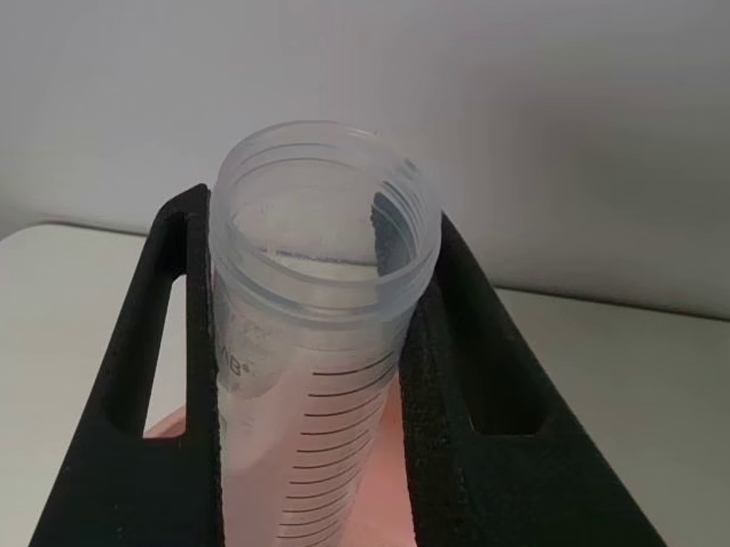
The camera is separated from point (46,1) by eighteen centimetres.
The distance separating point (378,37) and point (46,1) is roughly nine centimetres.
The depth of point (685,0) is sixteen centimetres.
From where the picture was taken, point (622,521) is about seven centimetres away.
